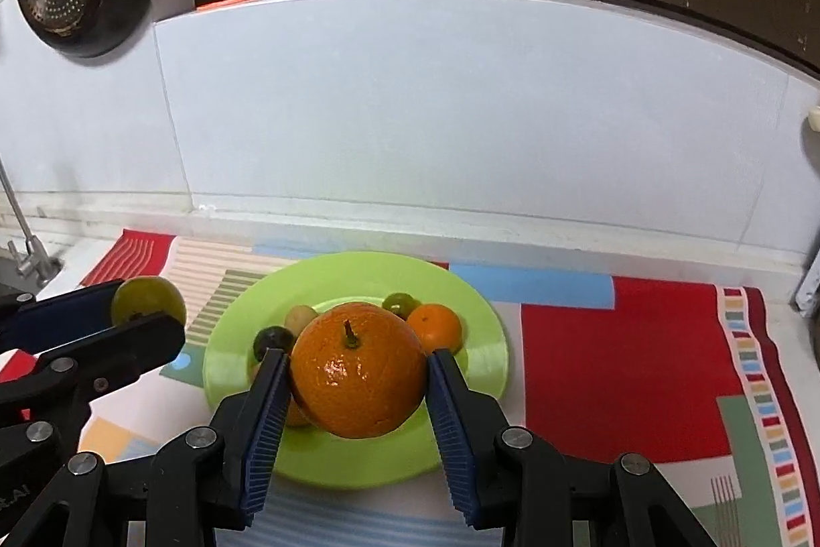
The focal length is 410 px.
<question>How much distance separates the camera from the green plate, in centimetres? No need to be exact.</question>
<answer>22cm</answer>
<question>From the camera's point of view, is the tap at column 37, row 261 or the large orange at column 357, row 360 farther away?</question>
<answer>the tap</answer>
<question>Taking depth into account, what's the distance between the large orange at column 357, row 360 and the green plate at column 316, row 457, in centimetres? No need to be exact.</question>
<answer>16cm</answer>
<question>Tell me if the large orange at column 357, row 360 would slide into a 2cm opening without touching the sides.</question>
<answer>no</answer>
